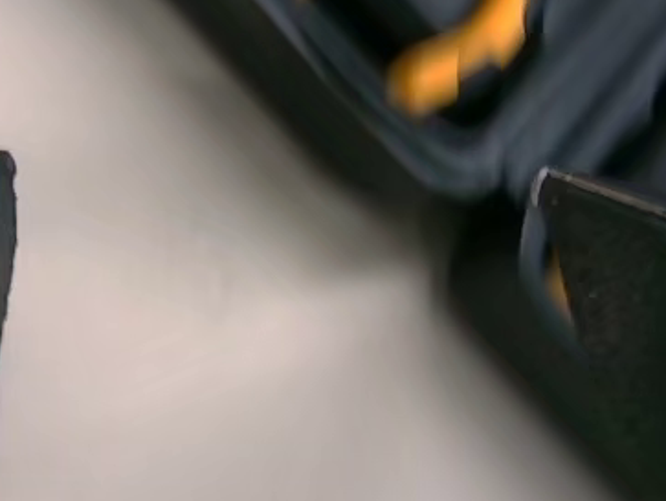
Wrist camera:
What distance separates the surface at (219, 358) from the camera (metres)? 0.130 metres.
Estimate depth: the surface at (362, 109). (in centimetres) 13.2 centimetres.
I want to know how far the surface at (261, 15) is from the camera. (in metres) 0.130 metres.
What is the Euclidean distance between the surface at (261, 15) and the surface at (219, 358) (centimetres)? 6.3 centimetres.
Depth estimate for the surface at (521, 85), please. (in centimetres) 15.0 centimetres.
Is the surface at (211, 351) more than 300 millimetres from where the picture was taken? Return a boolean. False
